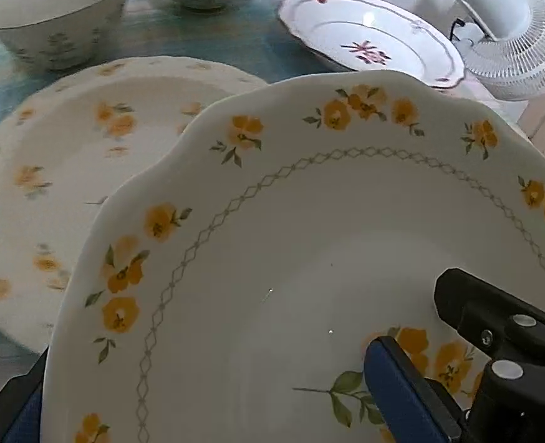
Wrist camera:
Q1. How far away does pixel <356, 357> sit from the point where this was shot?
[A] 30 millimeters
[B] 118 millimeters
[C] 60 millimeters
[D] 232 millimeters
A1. [B] 118 millimeters

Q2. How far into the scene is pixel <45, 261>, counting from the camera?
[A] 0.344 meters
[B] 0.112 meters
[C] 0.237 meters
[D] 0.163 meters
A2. [D] 0.163 meters

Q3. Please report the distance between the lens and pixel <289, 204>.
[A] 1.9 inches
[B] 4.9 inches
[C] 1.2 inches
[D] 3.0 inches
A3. [B] 4.9 inches

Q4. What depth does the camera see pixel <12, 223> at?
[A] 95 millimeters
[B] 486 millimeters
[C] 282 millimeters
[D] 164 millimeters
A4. [D] 164 millimeters

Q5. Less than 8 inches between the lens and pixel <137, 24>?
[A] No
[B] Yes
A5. [A] No

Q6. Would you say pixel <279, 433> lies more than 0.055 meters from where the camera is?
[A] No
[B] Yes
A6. [B] Yes

